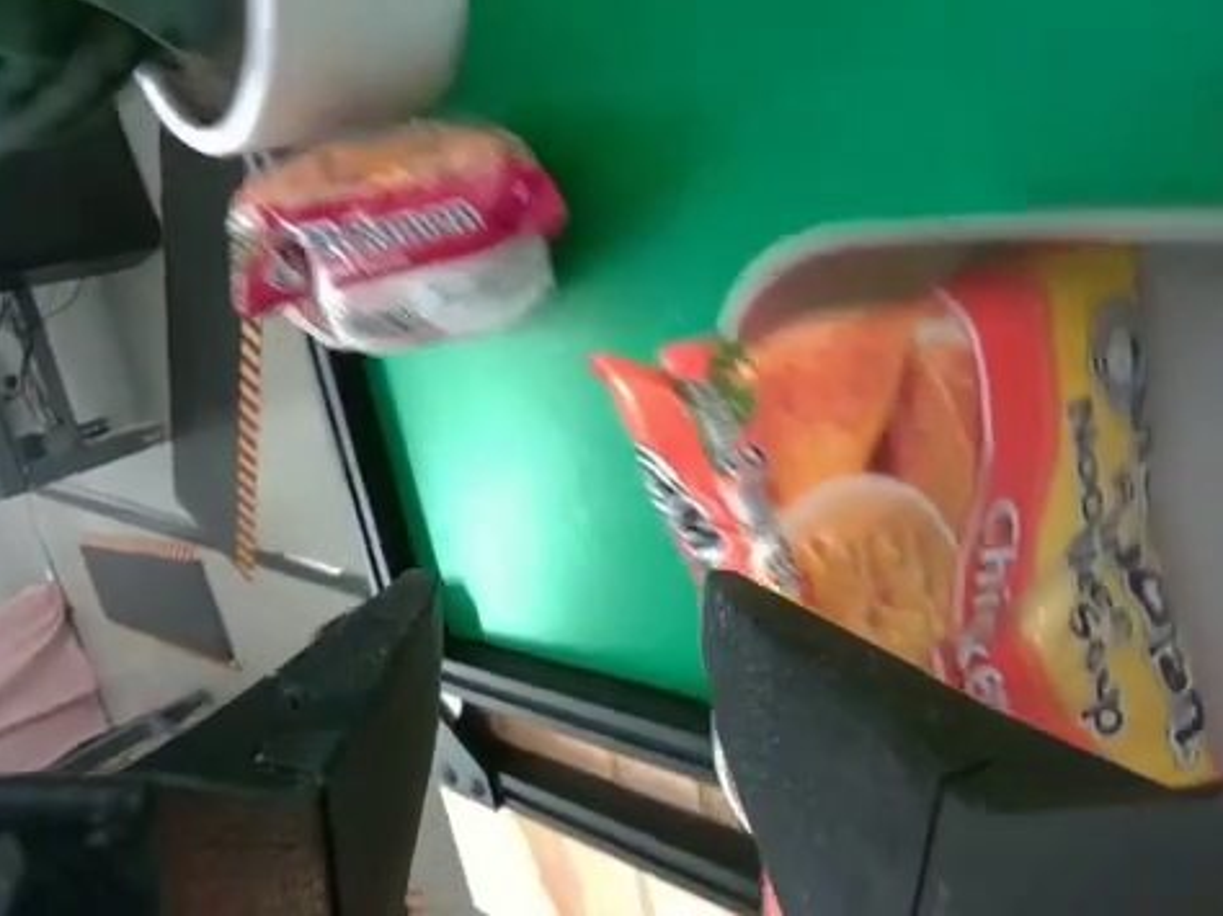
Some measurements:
How wide should I open the fingers to get around the red packet at pixel 393,233?
6 centimeters
Could you figure out which of the orange-red chicken packet at pixel 904,478 and the white tray is farther away?
the white tray
What's the as-the-crow-flies distance from the orange-red chicken packet at pixel 904,478 to the red packet at pixel 393,233?
14 centimeters
